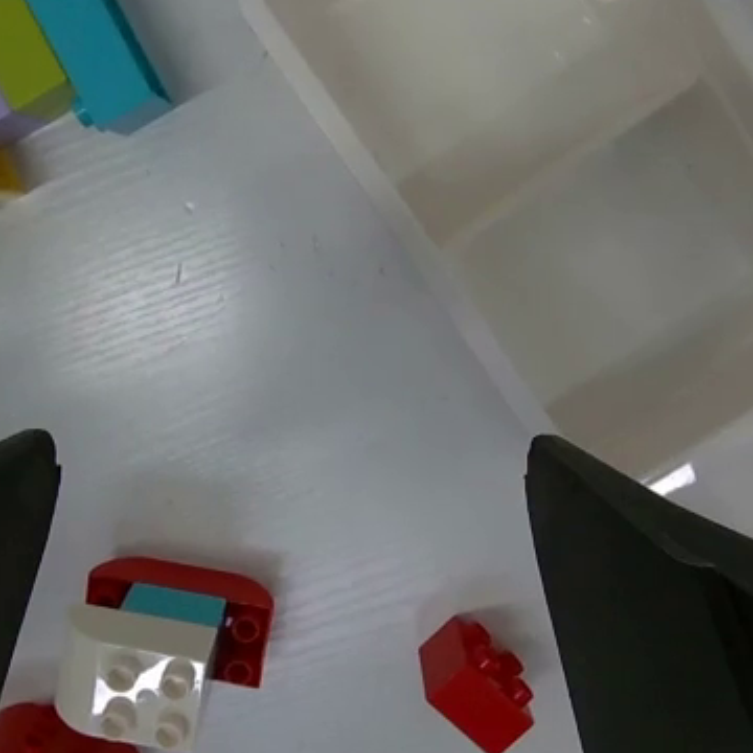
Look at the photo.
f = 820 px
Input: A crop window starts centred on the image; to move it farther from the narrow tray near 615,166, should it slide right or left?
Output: left
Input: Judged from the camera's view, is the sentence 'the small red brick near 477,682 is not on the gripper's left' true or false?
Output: true
